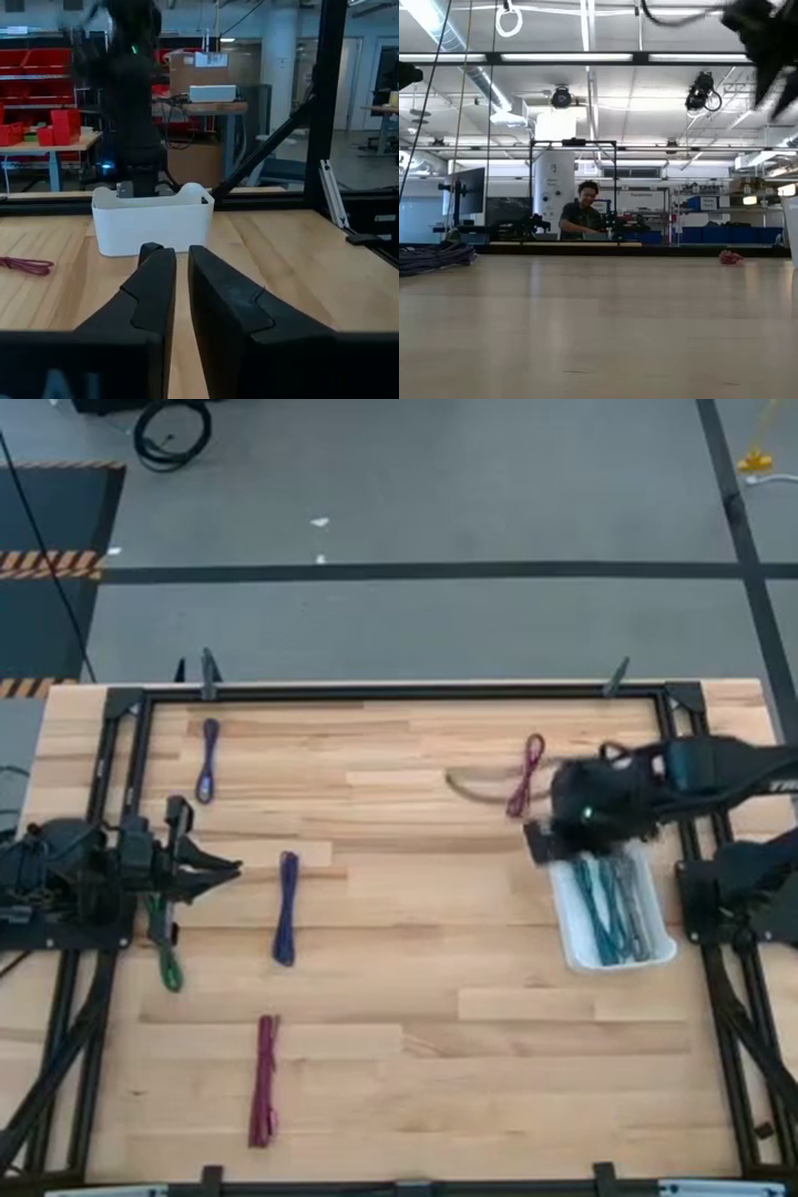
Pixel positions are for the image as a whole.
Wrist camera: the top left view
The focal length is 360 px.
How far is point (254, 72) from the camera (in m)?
4.696
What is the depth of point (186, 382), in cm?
32.5
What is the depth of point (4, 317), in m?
0.420
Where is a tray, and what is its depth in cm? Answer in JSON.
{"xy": [152, 216], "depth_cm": 55.0}
